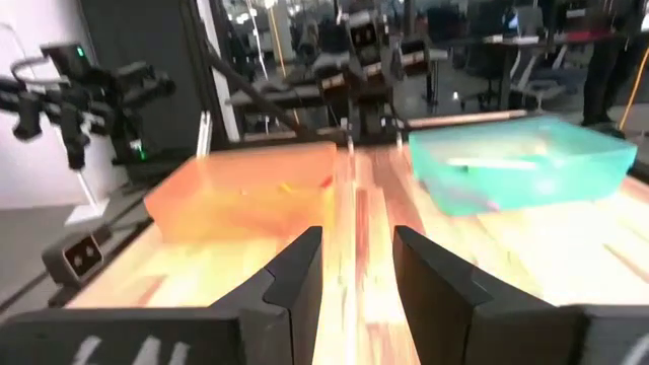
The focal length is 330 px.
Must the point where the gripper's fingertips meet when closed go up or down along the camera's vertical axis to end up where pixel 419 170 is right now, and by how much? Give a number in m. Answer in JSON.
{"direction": "up", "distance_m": 0.039}

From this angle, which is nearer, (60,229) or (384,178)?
(384,178)

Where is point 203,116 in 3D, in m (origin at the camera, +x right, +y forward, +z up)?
(-0.288, 0.736, 0.151)

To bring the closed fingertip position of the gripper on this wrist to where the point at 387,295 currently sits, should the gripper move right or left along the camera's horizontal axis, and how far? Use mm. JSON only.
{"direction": "right", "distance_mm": 45}

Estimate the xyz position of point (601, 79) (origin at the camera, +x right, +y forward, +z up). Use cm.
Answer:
(244.0, 293.2, 93.4)

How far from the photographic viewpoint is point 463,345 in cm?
6.1

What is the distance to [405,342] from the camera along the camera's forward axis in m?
0.271

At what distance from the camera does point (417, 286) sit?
0.273ft

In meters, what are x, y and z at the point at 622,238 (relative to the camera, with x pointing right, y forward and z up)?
(0.327, 0.366, -0.063)

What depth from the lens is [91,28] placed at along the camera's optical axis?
8.489 feet

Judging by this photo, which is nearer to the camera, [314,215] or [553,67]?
[314,215]

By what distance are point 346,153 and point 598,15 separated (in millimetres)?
2273

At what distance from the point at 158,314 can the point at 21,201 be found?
13.603 ft

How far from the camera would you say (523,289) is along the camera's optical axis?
12.27 inches

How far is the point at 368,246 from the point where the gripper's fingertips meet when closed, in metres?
0.298

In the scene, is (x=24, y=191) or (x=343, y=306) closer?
(x=343, y=306)

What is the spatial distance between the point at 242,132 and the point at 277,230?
46.5cm

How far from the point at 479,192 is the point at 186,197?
0.455 m

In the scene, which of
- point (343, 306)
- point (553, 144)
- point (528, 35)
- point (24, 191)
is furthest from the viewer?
point (24, 191)

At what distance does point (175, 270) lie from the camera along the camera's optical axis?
1.293ft

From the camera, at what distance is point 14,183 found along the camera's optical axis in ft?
9.676

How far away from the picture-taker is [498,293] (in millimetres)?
63

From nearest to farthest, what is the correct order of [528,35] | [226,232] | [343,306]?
1. [343,306]
2. [226,232]
3. [528,35]

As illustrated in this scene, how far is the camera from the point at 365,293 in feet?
1.076

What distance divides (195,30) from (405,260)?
0.730 meters

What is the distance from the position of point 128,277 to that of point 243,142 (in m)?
0.461

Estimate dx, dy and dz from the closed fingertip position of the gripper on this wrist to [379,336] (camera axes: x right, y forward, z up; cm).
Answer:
(3.1, 17.0, -11.2)
